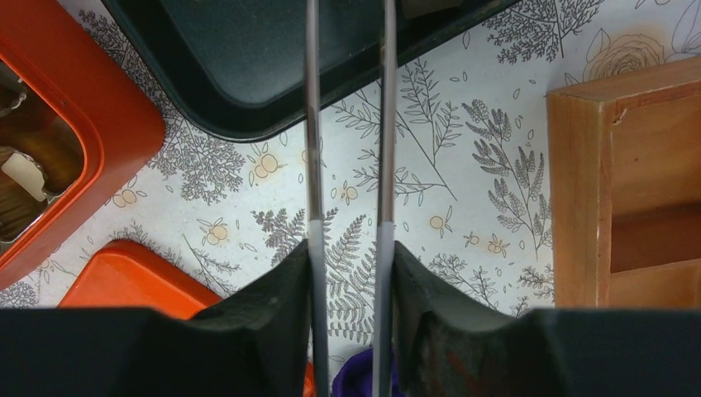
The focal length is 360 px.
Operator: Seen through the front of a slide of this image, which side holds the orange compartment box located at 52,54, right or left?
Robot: left
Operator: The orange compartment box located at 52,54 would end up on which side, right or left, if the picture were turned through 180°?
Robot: right
